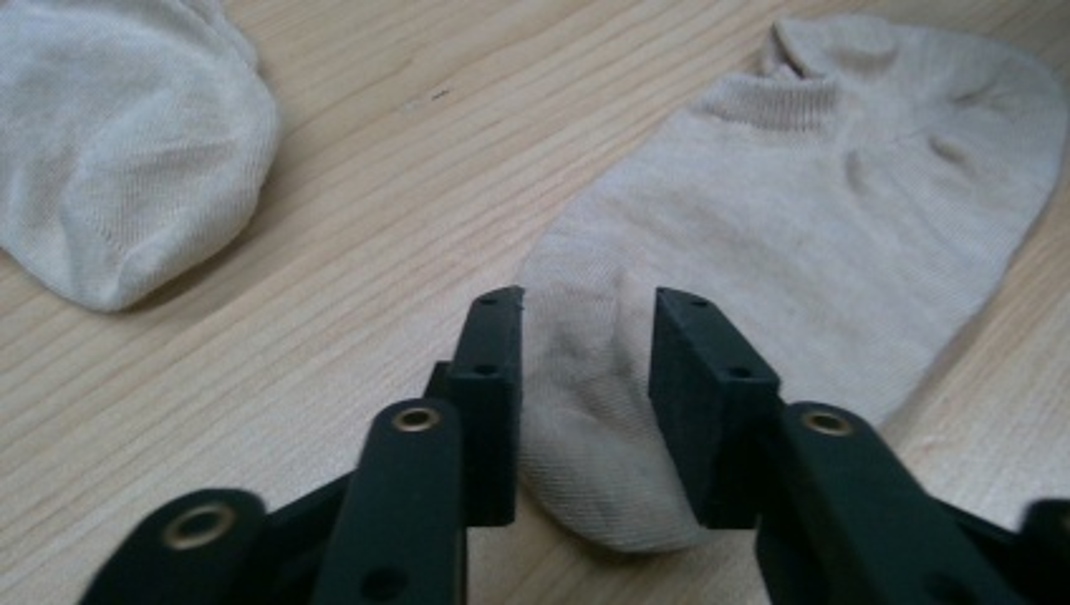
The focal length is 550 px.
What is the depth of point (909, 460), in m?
0.10
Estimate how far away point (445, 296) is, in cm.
12.9
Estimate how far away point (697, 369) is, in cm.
7.6
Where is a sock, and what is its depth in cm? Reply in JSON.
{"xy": [831, 197], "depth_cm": 13.6}
